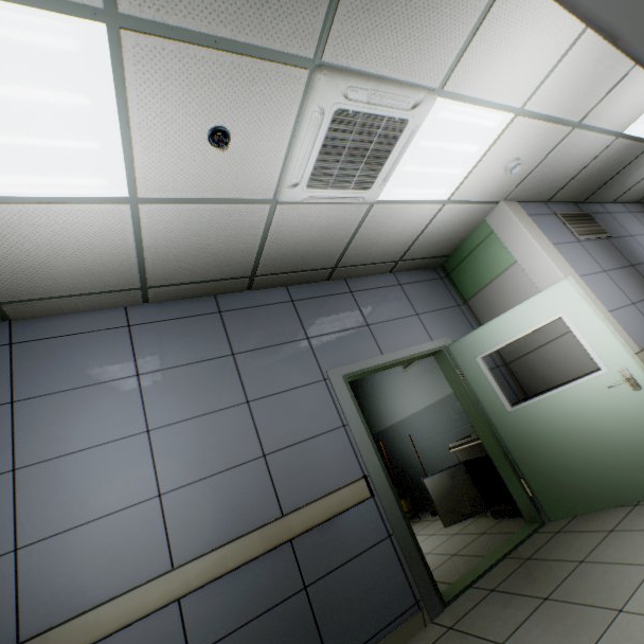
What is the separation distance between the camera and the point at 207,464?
8.97 feet

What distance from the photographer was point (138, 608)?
2.15 m

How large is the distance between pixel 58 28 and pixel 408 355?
3722mm

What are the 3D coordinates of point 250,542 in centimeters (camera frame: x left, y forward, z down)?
(52, 252, 162)

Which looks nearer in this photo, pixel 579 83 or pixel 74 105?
pixel 74 105

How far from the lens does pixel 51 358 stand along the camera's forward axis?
2738 mm

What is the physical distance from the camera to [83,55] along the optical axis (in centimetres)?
151

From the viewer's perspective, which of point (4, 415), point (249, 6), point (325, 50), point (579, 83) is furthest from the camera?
point (579, 83)

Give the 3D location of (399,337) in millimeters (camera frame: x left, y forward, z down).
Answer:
(-953, 4131, 184)

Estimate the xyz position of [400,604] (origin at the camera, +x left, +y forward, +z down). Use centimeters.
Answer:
(-62, 271, 223)

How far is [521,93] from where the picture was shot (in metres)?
2.70

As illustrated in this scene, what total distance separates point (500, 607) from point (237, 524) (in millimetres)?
2010

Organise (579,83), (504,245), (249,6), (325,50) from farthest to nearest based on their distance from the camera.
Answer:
(504,245) > (579,83) > (325,50) > (249,6)

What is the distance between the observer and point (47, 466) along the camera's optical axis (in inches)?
94.3

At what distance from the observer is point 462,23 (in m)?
2.03

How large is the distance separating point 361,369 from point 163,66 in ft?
9.67

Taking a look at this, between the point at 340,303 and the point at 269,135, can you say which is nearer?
the point at 269,135

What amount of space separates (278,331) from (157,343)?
115 centimetres

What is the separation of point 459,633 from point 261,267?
3317mm

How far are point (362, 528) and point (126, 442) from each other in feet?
6.68

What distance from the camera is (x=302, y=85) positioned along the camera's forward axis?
6.53 ft

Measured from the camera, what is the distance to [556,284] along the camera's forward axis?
11.5ft

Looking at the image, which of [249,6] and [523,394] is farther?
[523,394]
